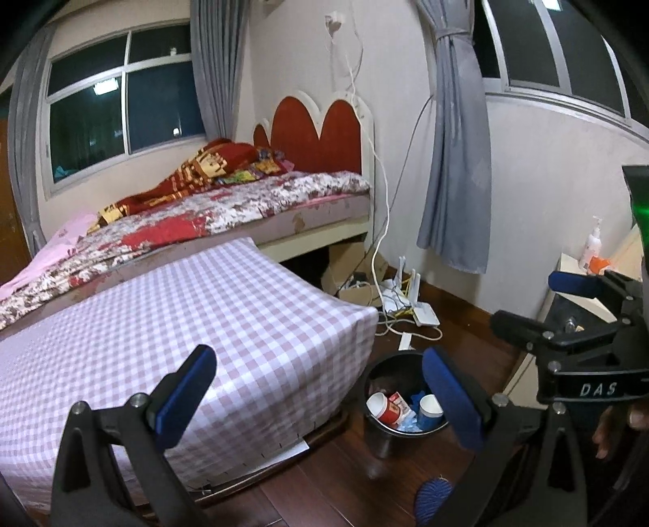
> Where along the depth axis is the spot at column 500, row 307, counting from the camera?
82.1 cm.
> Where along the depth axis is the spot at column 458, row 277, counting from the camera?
96.8 cm.
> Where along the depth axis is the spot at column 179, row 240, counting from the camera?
71.1 cm.
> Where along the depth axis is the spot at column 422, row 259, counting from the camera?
110.9 cm.
